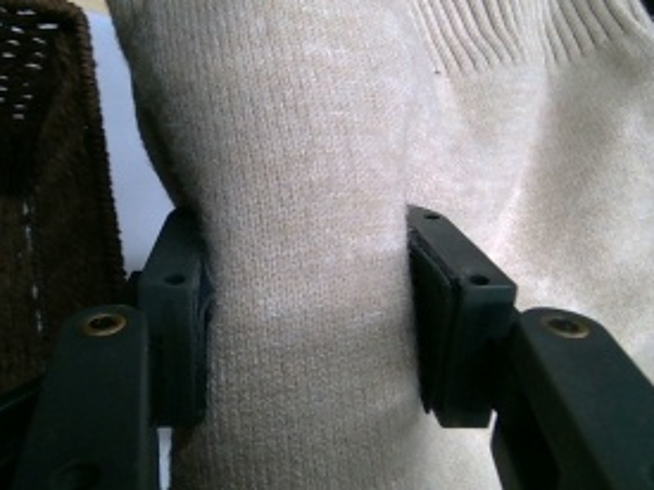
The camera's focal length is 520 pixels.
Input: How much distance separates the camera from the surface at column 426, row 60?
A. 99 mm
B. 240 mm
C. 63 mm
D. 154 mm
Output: D
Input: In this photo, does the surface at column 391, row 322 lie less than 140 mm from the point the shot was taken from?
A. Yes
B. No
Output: A
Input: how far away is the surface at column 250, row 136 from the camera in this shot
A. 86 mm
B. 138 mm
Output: A
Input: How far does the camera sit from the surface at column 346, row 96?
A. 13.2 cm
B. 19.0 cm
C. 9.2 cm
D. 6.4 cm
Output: C
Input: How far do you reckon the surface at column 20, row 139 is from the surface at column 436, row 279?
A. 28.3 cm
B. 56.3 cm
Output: A
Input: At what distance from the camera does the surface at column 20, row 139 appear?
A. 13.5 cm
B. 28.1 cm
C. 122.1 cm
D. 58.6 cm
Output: B
